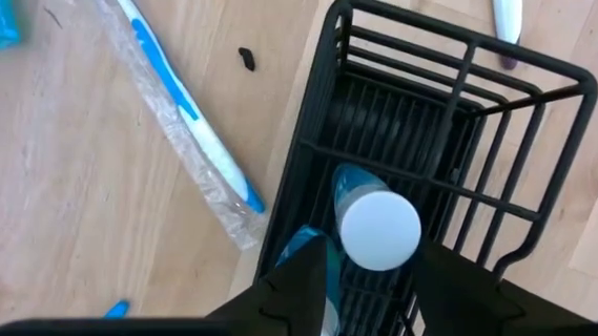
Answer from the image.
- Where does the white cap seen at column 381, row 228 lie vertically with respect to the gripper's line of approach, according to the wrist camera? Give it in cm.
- 1.3 cm up.
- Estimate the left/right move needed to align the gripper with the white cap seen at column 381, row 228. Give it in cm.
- 0.2 cm right.
